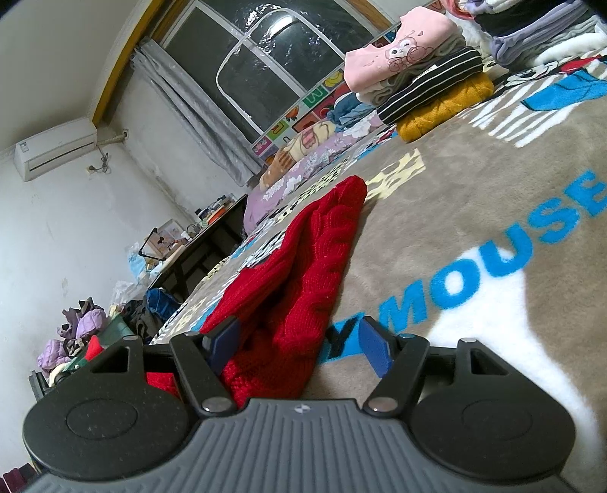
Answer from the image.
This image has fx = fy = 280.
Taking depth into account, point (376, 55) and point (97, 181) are 2.43 metres apart.
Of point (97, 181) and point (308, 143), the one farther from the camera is point (97, 181).
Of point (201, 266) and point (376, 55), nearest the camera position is point (376, 55).
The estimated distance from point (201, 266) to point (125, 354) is 2.36 metres.
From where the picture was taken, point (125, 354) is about 0.07 metres away.
